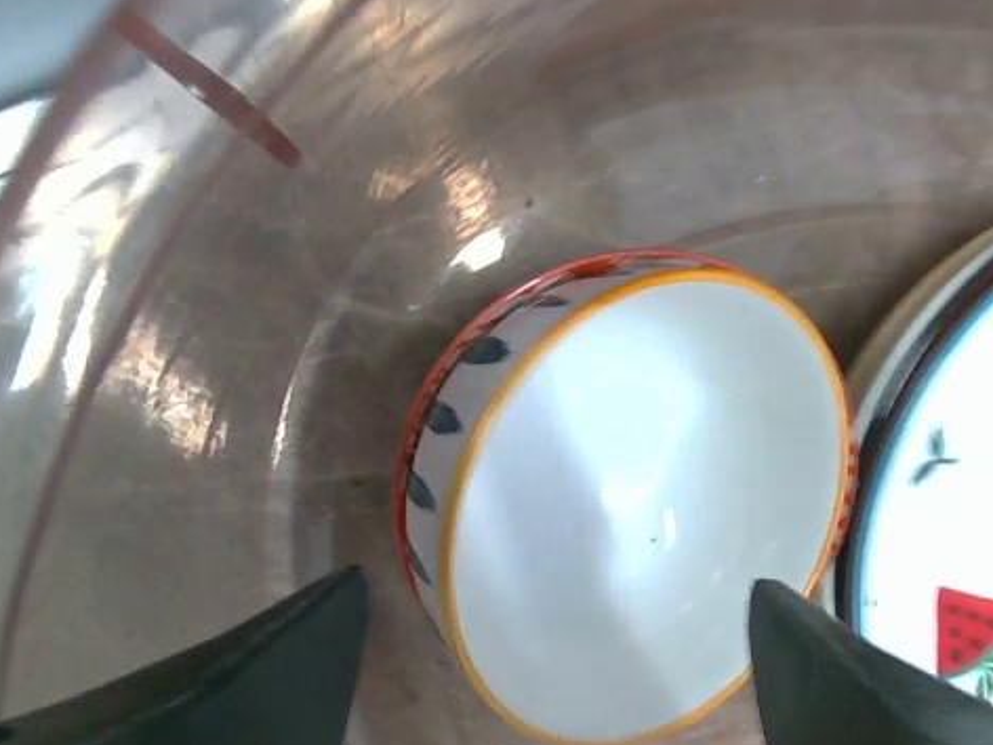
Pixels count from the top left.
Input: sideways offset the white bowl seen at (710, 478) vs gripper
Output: It comes to 3.5 centimeters to the right.
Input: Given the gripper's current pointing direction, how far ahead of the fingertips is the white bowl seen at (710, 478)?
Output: I'd say 5.1 centimeters.
